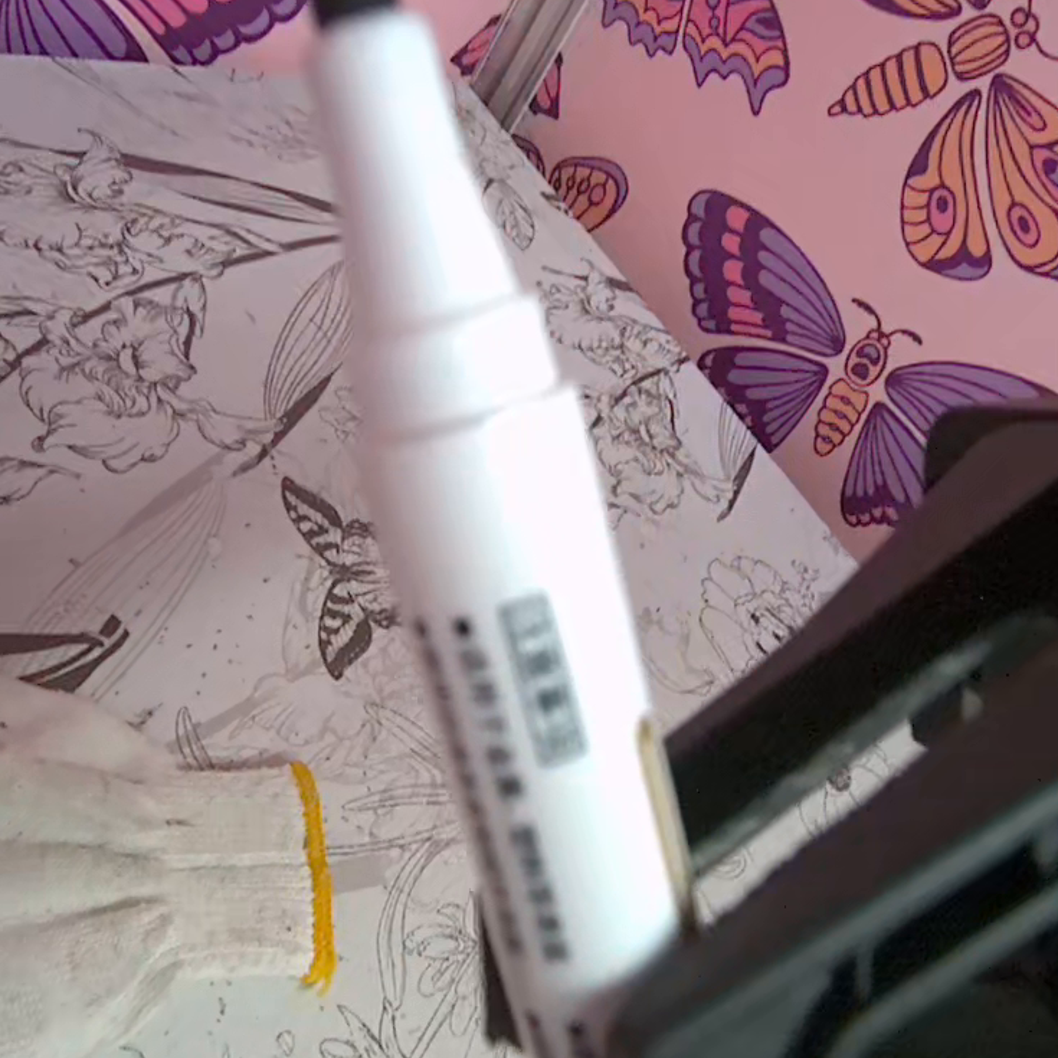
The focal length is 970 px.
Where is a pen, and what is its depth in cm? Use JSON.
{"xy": [475, 455], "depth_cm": 5.3}
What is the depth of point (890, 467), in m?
0.68
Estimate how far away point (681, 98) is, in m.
0.68
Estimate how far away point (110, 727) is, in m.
0.31
